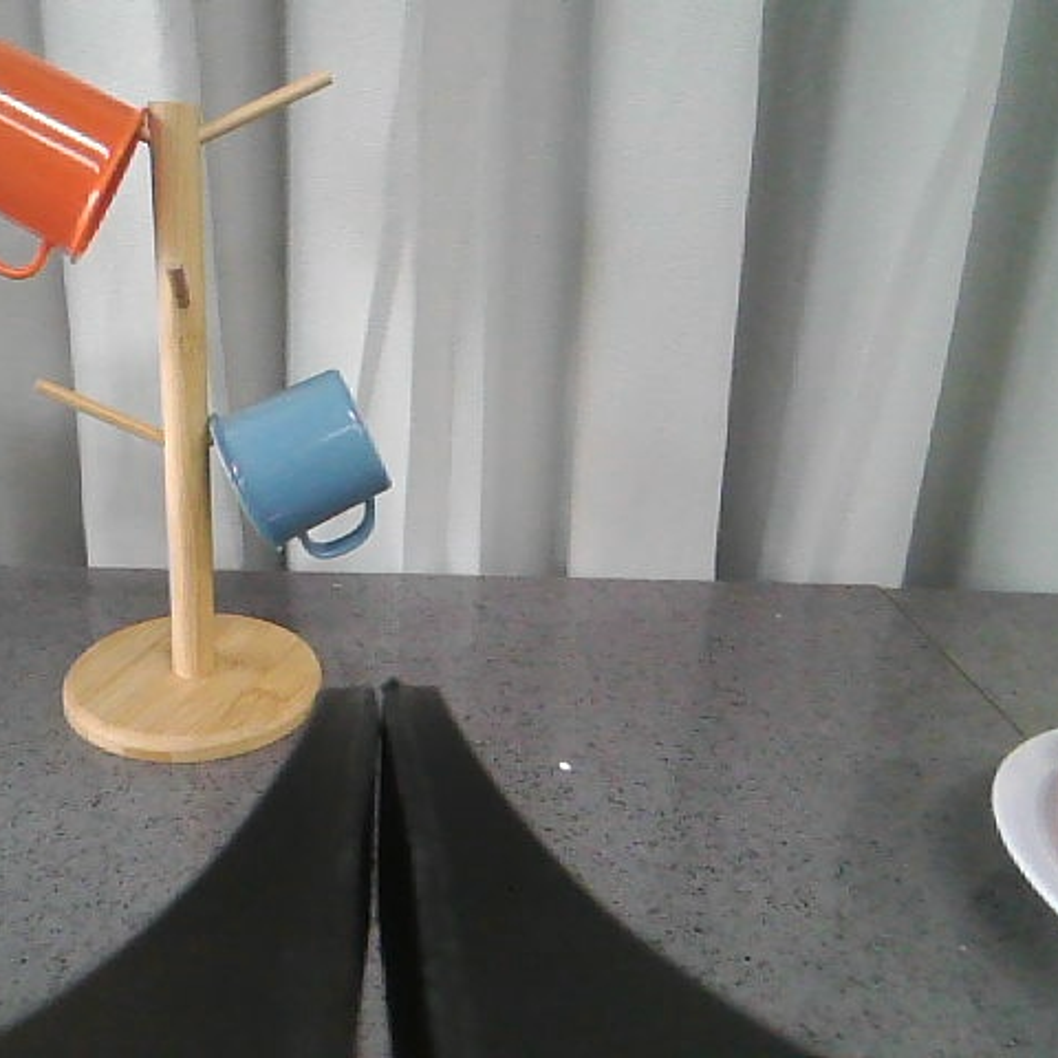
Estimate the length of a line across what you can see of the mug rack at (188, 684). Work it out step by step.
Real size ≈ 29.2 cm
Edges: (174, 761), (186, 104)
Apparent size = √((186 - 174)² + (761 - 104)²) = 657 px
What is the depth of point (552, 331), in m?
0.669
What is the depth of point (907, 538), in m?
0.711
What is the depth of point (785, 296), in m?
0.655
